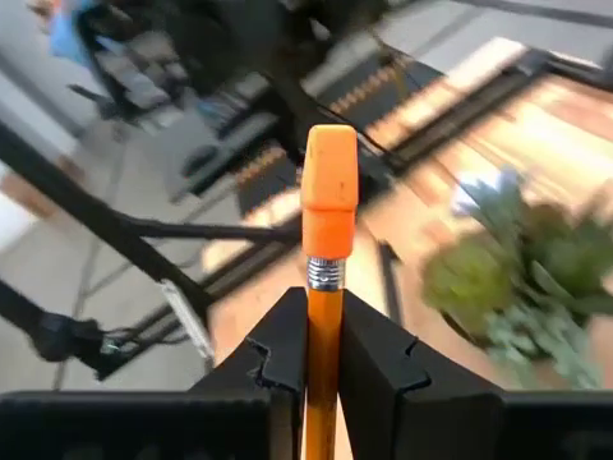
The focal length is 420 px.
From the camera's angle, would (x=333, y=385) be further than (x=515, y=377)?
No

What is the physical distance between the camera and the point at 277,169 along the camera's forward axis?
1.071 meters

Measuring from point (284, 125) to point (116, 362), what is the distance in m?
0.668

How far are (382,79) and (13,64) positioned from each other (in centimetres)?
480.9

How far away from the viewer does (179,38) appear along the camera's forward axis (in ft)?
0.663

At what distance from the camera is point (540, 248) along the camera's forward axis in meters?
0.246

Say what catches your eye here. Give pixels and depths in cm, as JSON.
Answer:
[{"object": "pencil", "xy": [323, 318], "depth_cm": 8.9}]

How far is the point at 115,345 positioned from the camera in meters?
0.829

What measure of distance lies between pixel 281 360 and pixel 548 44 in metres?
2.717

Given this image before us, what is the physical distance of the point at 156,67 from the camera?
21.0 cm

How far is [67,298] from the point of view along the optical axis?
3286 mm

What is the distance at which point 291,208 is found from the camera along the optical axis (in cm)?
84.3

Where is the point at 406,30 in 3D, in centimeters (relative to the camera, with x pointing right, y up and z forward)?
(77.1, 154.8, 326.3)

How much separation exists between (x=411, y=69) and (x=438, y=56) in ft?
0.603

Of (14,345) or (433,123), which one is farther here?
(14,345)

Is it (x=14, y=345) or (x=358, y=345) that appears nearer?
(x=358, y=345)

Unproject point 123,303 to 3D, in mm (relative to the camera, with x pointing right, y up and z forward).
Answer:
(-1246, -499, 2740)

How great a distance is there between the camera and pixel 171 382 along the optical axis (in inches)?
77.15
